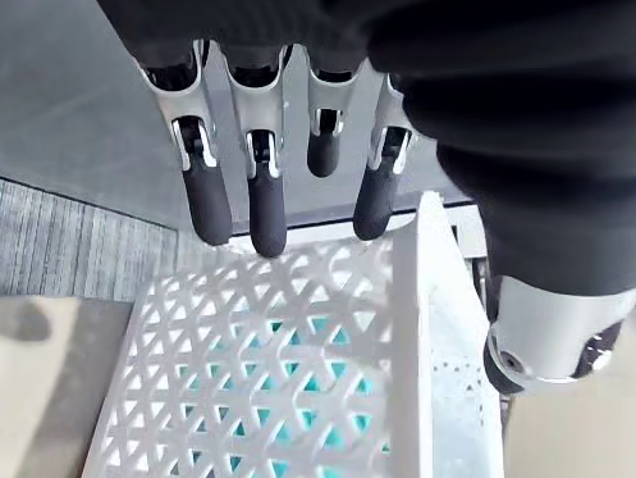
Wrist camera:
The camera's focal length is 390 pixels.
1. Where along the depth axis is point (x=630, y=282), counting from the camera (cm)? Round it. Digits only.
7
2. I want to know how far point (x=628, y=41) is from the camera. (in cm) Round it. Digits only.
4
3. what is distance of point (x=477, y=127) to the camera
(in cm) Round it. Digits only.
6
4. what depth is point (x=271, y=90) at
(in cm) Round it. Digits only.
11
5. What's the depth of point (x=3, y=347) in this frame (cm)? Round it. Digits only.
16
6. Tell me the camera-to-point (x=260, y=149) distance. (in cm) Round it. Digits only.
13
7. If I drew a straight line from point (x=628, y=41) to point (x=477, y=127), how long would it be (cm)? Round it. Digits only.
2
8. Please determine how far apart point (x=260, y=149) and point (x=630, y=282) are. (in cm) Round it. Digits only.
11
